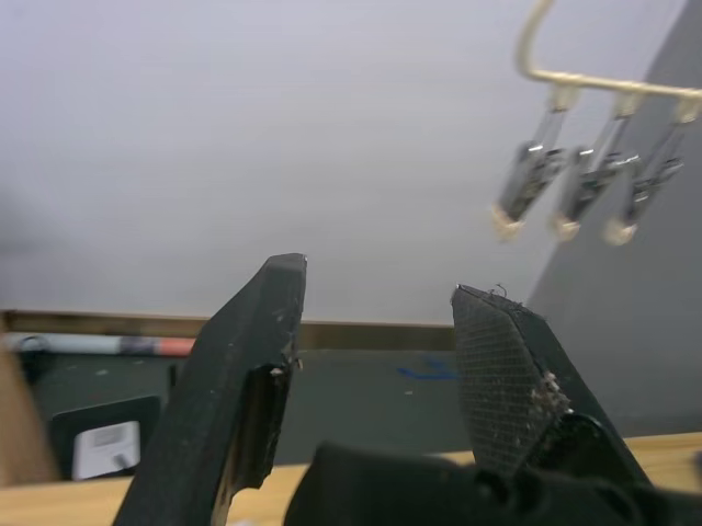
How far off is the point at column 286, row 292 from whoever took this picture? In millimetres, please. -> 78 mm.
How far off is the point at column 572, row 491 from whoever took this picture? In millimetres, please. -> 46 mm.
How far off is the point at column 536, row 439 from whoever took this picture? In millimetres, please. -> 63 mm.
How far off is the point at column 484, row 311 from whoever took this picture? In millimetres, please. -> 86 mm.
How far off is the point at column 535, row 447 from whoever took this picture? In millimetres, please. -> 63 mm.
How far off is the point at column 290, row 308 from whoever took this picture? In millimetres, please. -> 75 mm.
